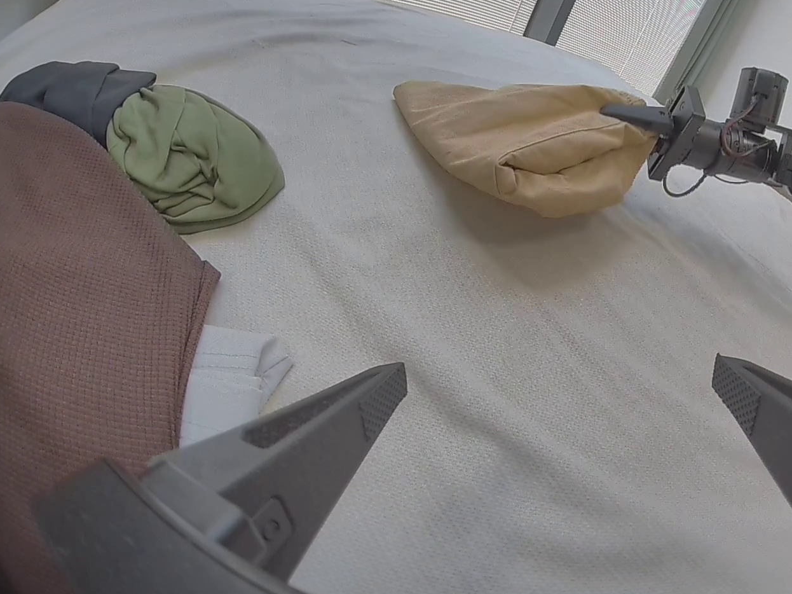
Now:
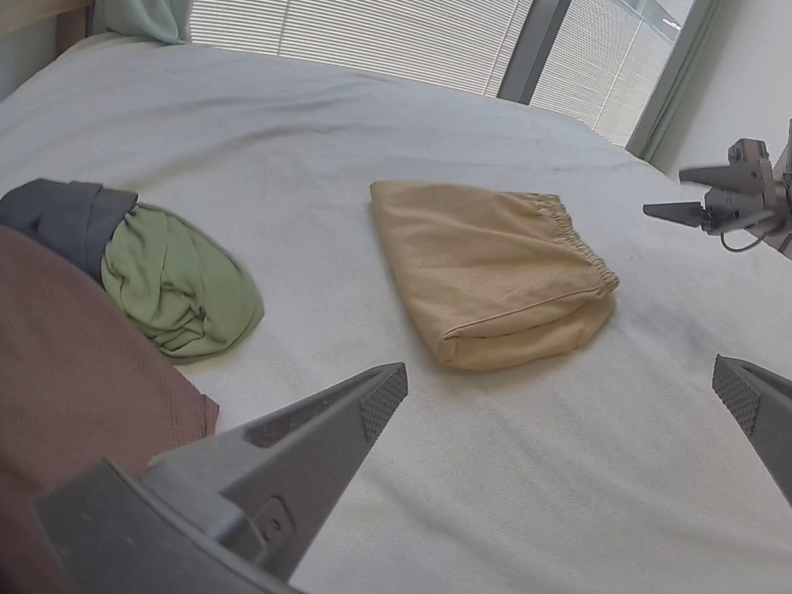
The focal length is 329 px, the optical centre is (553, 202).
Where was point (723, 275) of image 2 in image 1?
[754, 215]
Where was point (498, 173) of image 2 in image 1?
hidden
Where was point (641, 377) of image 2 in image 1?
[682, 290]
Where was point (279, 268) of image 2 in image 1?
[303, 148]
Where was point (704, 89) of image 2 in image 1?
[735, 44]
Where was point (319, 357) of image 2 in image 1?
[342, 231]
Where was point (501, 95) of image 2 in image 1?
[526, 35]
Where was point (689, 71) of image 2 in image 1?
[720, 25]
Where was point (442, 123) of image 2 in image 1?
[471, 48]
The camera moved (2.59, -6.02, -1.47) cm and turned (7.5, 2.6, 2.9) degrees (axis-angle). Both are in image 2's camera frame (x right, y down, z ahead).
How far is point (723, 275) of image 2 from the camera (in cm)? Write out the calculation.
Match in image 1: (754, 215)
Lens distortion: too large to triangulate
Depth by eye ≈ 59.7 cm
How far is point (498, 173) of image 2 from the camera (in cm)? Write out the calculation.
Match in image 1: hidden, so can't triangulate
Depth by eye ≈ 60.0 cm
